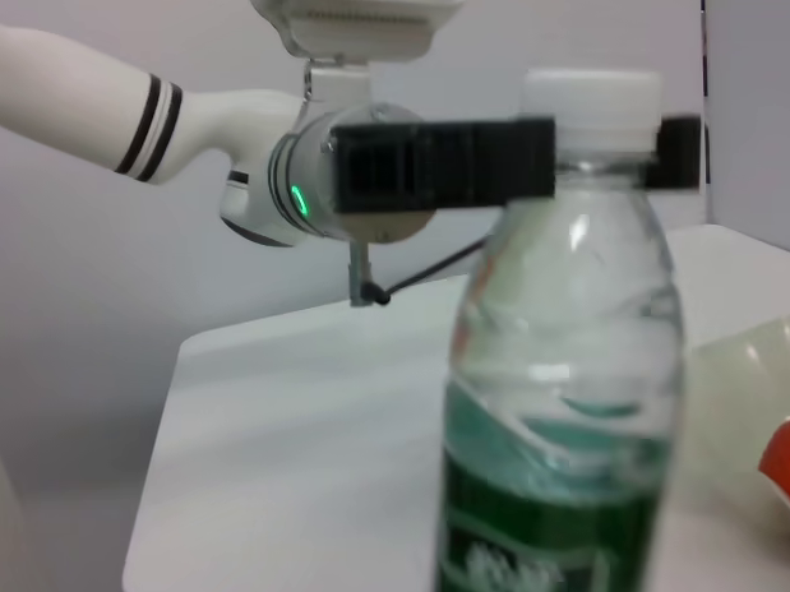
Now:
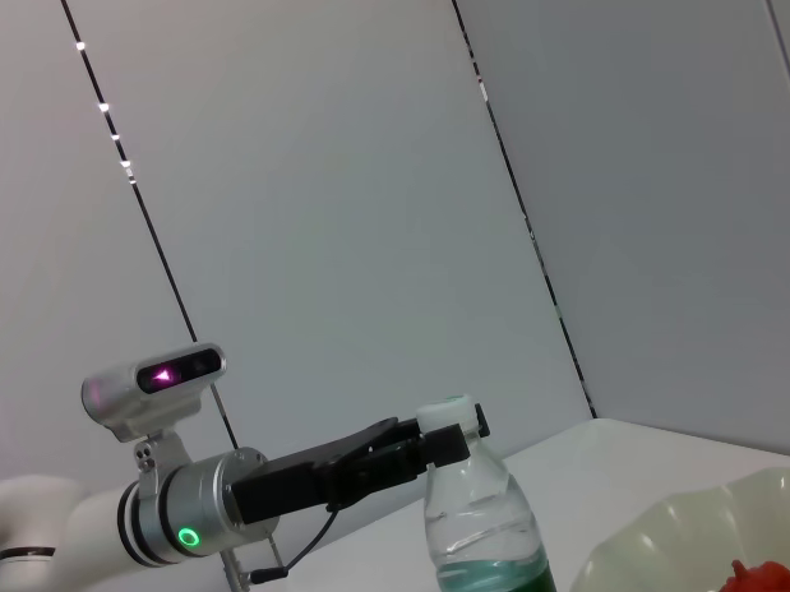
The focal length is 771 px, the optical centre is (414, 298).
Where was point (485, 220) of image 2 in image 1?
out of view
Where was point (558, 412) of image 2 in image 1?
[673, 211]
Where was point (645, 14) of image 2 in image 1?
out of view
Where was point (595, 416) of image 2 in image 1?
[712, 222]
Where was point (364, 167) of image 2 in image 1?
out of view
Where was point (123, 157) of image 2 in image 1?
out of view
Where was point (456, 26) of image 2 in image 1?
out of view
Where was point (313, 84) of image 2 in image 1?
out of view
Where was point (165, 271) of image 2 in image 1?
out of view
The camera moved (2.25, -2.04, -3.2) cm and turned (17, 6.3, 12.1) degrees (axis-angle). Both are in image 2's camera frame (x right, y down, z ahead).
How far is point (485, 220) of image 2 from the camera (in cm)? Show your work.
Match in image 1: out of view, so can't triangulate
Depth by eye ≈ 91.7 cm
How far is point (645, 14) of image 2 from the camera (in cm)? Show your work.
Match in image 1: out of view, so can't triangulate
Depth by eye ≈ 65.2 cm
